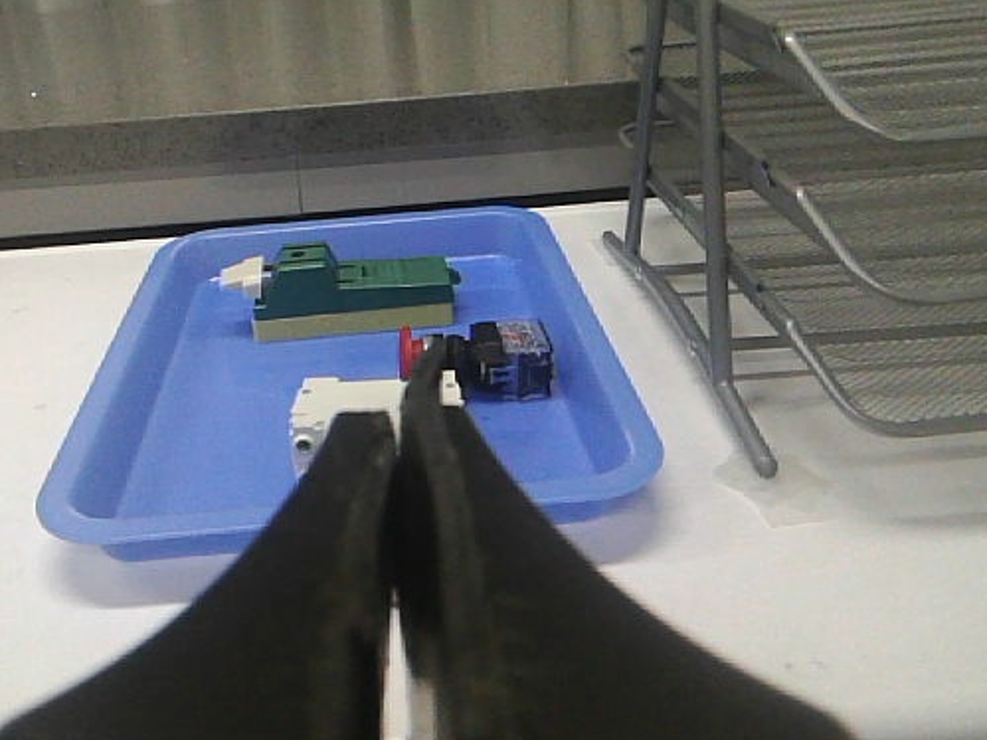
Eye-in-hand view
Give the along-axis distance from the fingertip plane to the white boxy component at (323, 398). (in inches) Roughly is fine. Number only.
11
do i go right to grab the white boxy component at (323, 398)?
Nope.
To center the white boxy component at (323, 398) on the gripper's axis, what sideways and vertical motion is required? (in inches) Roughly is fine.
1 to the left / 6 down
